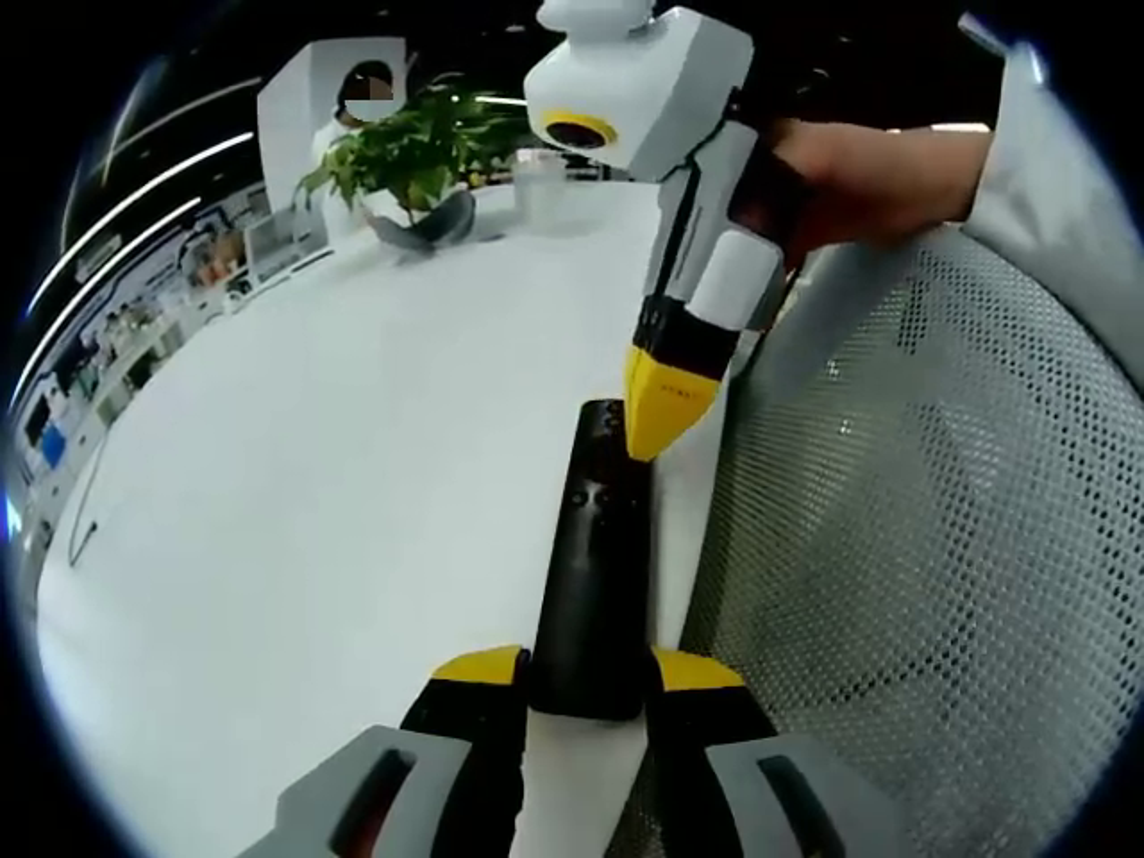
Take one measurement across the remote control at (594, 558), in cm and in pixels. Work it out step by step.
Physical span ≈ 3.8 cm
Endpoints: (552, 553), (651, 566)
Span in the image = √((651 - 552)² + (566 - 553)²) = 100 px
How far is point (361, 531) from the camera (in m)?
0.162
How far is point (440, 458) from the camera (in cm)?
19.5
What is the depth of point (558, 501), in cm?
17.4
